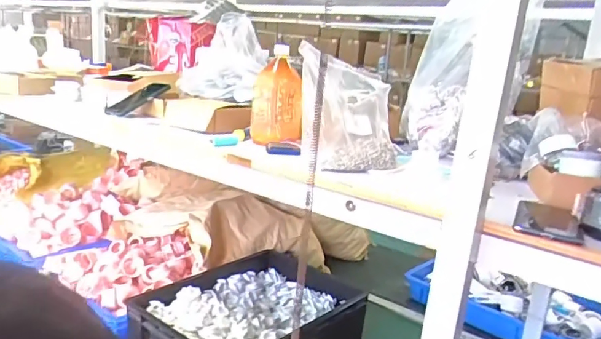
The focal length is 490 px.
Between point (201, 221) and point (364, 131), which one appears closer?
point (364, 131)

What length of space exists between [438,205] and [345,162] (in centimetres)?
23.5

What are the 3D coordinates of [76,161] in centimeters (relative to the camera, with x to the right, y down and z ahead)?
(-86.9, -3.1, 190.7)

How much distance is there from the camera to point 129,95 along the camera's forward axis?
1.306 m

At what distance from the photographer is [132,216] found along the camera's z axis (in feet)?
4.834

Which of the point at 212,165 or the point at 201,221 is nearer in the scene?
the point at 212,165

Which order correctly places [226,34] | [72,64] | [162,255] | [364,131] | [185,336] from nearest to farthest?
[364,131]
[185,336]
[162,255]
[226,34]
[72,64]

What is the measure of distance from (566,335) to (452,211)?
3.299 ft

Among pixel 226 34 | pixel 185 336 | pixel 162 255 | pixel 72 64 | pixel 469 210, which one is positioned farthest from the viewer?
pixel 72 64

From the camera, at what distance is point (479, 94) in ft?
1.822

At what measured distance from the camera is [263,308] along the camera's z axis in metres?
1.198

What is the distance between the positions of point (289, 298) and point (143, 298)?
0.362 meters

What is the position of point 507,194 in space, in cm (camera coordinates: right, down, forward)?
(34.2, 4.2, 81.4)

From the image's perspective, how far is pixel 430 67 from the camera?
1.094 meters

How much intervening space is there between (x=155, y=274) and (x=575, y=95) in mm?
1023

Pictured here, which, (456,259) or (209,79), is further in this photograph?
(209,79)

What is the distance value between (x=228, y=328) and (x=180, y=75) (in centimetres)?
77.8

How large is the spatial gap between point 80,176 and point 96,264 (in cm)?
75.2

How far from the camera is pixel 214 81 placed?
1448 mm

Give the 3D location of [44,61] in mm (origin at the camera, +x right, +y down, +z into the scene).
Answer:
(-994, -420, 1908)

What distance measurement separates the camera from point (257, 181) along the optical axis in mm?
870

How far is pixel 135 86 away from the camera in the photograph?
132.8 cm

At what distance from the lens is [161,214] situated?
4.651 ft
